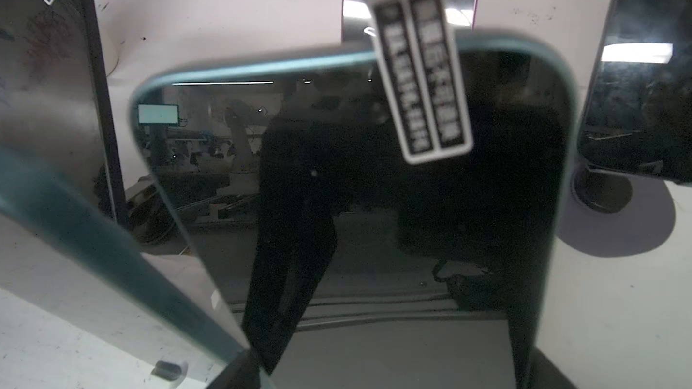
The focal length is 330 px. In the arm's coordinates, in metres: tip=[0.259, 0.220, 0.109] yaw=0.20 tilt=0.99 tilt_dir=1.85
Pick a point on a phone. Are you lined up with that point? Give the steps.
Phone: pixel (32, 41)
Spot straight below the gripper: (409, 371)
Offset right in the image ≈ -0.178 m
Offset up in the image ≈ 0.136 m
Image right, in the arm's axes = (cos(yaw), sin(yaw)) = (cos(0.20), sin(0.20)) = (0.980, 0.199)
Image up, in the arm's axes = (-sin(yaw), cos(yaw)) = (-0.199, 0.980)
Move = offset right × image right + offset up × image up = -0.178 × (0.980, 0.199) + 0.136 × (-0.199, 0.980) = (-0.202, 0.098) m
Goal = tip + move = (0.259, 0.220) + (-0.202, 0.098) = (0.057, 0.318) m
Distance to move = √((-0.202)² + 0.098²) = 0.225 m
Lined up (within 0.02 m)? 0.225 ≥ 0.02, so no
